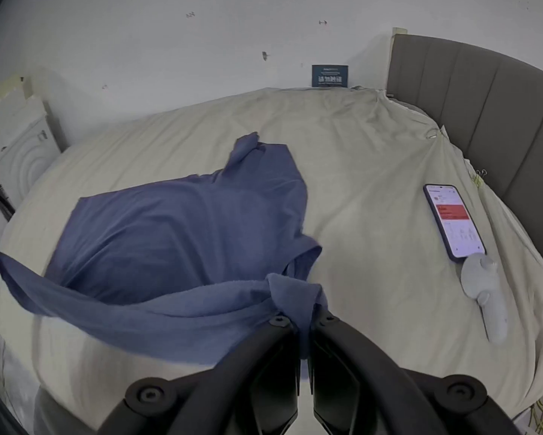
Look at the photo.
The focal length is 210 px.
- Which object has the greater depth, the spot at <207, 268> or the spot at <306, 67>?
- The spot at <306, 67>
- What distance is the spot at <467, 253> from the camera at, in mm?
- 230 millimeters
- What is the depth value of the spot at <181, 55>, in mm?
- 816 millimeters
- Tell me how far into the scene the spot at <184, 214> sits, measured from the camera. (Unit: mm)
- 368 millimeters
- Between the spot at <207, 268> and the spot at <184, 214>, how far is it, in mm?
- 124 millimeters
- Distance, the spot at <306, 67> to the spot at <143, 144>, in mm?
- 791 millimeters
